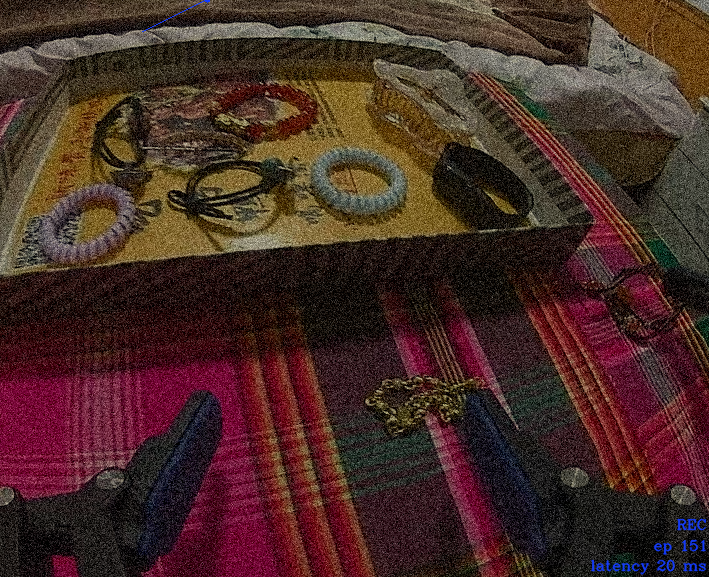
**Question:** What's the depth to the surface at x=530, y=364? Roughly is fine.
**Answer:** ~18 centimeters

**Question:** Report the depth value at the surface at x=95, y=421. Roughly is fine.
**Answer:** ~13 centimeters

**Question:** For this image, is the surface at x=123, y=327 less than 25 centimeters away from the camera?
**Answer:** Yes

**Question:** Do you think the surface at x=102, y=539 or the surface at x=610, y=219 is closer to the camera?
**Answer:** The surface at x=102, y=539

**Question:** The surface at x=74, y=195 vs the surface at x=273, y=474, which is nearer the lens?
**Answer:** The surface at x=273, y=474

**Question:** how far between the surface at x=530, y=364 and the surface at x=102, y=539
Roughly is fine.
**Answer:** ~18 centimeters

